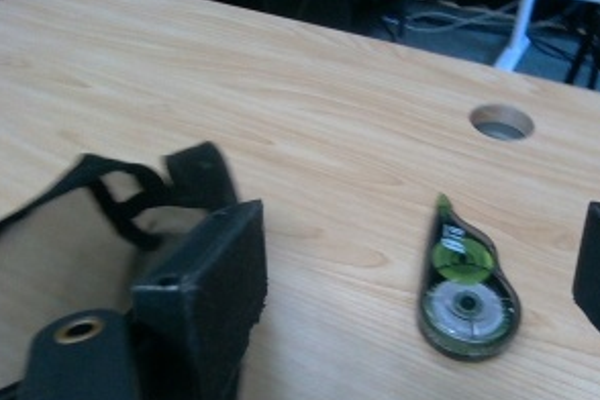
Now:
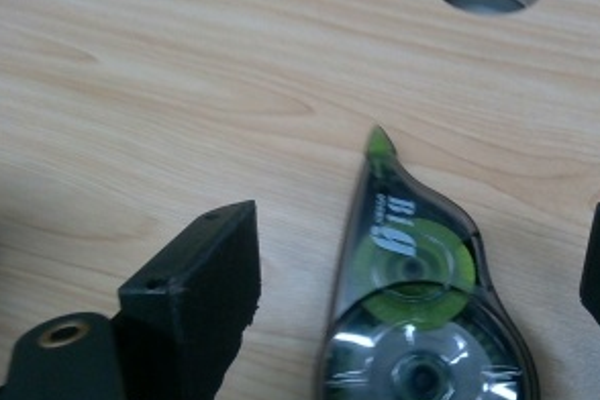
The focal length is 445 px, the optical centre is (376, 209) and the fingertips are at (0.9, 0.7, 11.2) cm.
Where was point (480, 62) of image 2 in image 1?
[496, 165]
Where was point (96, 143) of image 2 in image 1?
[282, 189]
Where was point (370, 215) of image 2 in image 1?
[440, 233]
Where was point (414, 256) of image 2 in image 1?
[463, 253]
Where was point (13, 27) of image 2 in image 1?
[223, 121]
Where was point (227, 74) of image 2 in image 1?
[352, 159]
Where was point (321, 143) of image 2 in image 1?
[408, 200]
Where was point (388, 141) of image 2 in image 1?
[448, 201]
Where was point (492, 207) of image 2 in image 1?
[501, 240]
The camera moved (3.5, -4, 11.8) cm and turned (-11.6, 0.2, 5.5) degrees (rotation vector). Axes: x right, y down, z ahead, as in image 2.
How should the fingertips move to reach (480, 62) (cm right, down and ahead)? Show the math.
Same point in image 1: (496, 165)
Lens distortion: small, but there's too little parallax to triangulate reliably
Estimated depth ≈ 17.5 cm
Right of the camera = (x - centre x) × depth / focal length = (480 - 376) × 17.5 / 445 = 4.1 cm
Down from the camera = (y - centre y) × depth / focal length = (62 - 209) × 17.5 / 445 = -5.8 cm
From the fingertips = (right, down, depth) - fingertips = (4.1, -5.8, 17.5) - (0.9, 0.7, 11.2) = (3.2, -6.5, 6.3) cm
Would closing now pinch that exact spot? no
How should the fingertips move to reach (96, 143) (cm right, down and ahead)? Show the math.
Same point in image 1: (282, 189)
Lens distortion: small
With the camera's turn undone = (282, 189) rotated by (11.6, -0.2, -5.5) degrees = (272, 106)
Parallax in x = 272 - 96 = 176 px
Pixels from centre = 272 - 376 = -104 px
Depth = (focal length × move right - pixels from centre × move ahead) / parallax = (445 × 3.5 - (-104) × 11.8) / 176 = (1557.5 - (-1227.2)) / 176 = 2784.7 / 176 = 15.8 cm
Right of the camera = (x - centre x) × depth / focal length = (96 - 376) × 15.8 / 445 = -9.9 cm
Down from the camera = (y - centre y) × depth / focal length = (143 - 209) × 15.8 / 445 = -2.3 cm
From the fingertips = (right, down, depth) - fingertips = (-9.9, -2.3, 15.8) - (0.9, 0.7, 11.2) = (-10.8, -3.0, 4.6) cm
Would closing now pinch that exact spot? no
